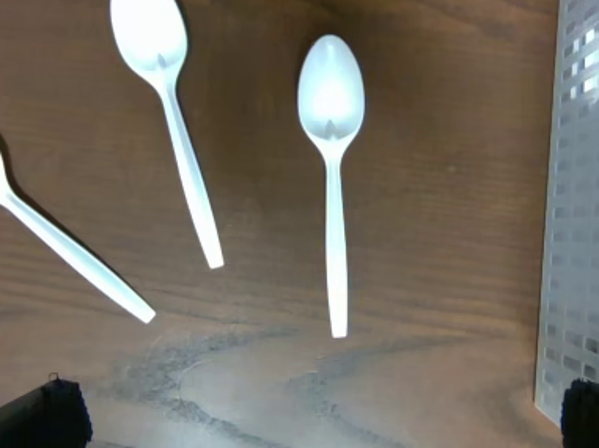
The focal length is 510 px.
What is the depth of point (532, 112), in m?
0.31
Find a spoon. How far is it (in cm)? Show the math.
Location: (330, 88)
Opposite edges: (330, 35), (330, 324)
Apparent size = 324 − 35 = 289 px
True size ≈ 16.4 cm
Distance = focal length × true size / apparent size = 510 × 16.4 / 289 = 28.9 cm
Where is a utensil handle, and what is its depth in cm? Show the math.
Location: (88, 266)
Opposite edges: (5, 199), (151, 316)
Apparent size = √((151 − 5)² + (316 − 199)²) = 187 px
True size ≈ 10.1 cm
Distance = focal length × true size / apparent size = 510 × 10.1 / 187 = 27.5 cm
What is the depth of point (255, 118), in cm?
29.3
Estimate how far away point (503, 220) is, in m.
0.31
